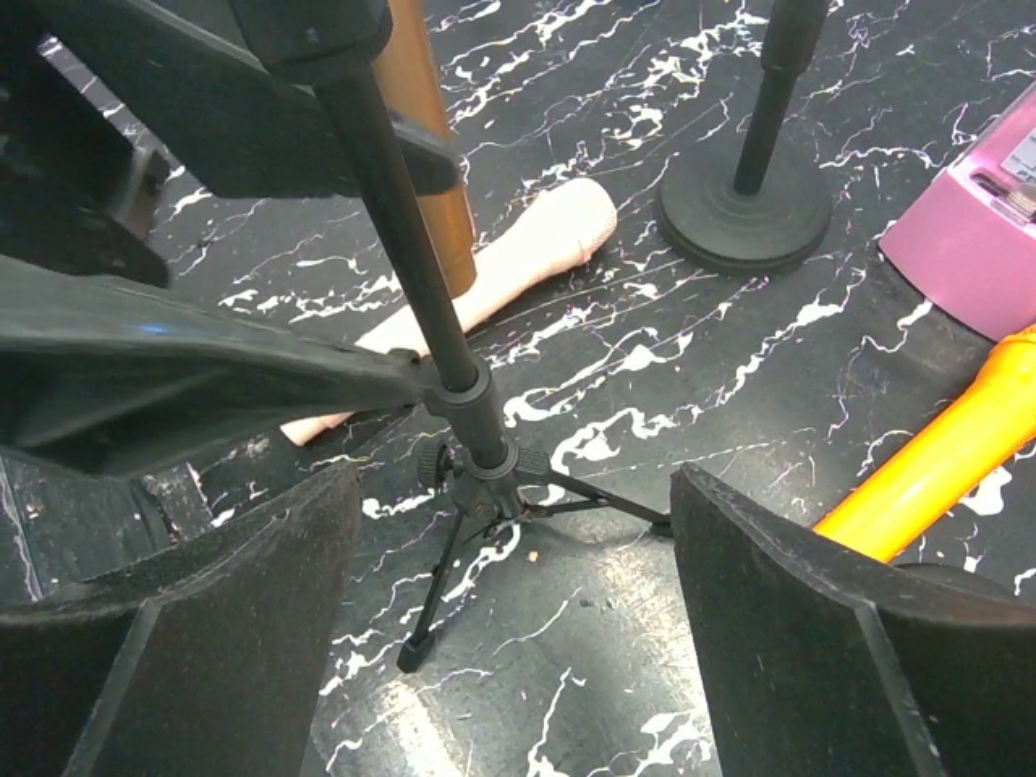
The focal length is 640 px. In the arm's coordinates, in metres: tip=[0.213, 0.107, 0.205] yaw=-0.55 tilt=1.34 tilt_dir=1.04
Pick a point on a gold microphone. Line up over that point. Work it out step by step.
Gold microphone: pixel (397, 84)
Spot straight below the gripper: (548, 607)
Offset right in the image ≈ -0.048 m
Offset up in the image ≈ 0.169 m
Image right, in the arm's axes = (cos(yaw), sin(yaw)) = (cos(-0.55), sin(-0.55)) = (0.853, -0.523)
Image up, in the arm's axes = (-sin(yaw), cos(yaw)) = (0.523, 0.853)
Move = offset right × image right + offset up × image up = -0.048 × (0.853, -0.523) + 0.169 × (0.523, 0.853) = (0.047, 0.169) m
Goal = tip + move = (0.213, 0.107) + (0.047, 0.169) = (0.260, 0.276) m
Distance to move = √(0.047² + 0.169²) = 0.175 m
Lined up already (within 0.02 m)? 0.175 ≥ 0.02, so no
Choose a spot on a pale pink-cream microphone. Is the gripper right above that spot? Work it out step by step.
Pale pink-cream microphone: pixel (570, 219)
Spot straight below the gripper: (548, 607)
Offset right in the image ≈ 0.018 m
Offset up in the image ≈ 0.209 m
Image right, in the arm's axes = (cos(yaw), sin(yaw)) = (cos(-0.55), sin(-0.55)) = (0.853, -0.523)
Image up, in the arm's axes = (-sin(yaw), cos(yaw)) = (0.523, 0.853)
Move = offset right × image right + offset up × image up = 0.018 × (0.853, -0.523) + 0.209 × (0.523, 0.853) = (0.125, 0.169) m
Goal = tip + move = (0.213, 0.107) + (0.125, 0.169) = (0.338, 0.276) m
Distance to move = √(0.125² + 0.169²) = 0.210 m
Lined up (within 0.02 m)? 0.210 ≥ 0.02, so no
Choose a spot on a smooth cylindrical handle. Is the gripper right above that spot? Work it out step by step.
Smooth cylindrical handle: pixel (991, 421)
Spot straight below the gripper: (548, 607)
Offset right in the image ≈ 0.215 m
Offset up in the image ≈ 0.076 m
Image right, in the arm's axes = (cos(yaw), sin(yaw)) = (cos(-0.55), sin(-0.55)) = (0.853, -0.523)
Image up, in the arm's axes = (-sin(yaw), cos(yaw)) = (0.523, 0.853)
Move = offset right × image right + offset up × image up = 0.215 × (0.853, -0.523) + 0.076 × (0.523, 0.853) = (0.223, -0.048) m
Goal = tip + move = (0.213, 0.107) + (0.223, -0.048) = (0.436, 0.059) m
Distance to move = √(0.223² + (-0.048)²) = 0.228 m
Lined up (within 0.02 m)? 0.228 ≥ 0.02, so no
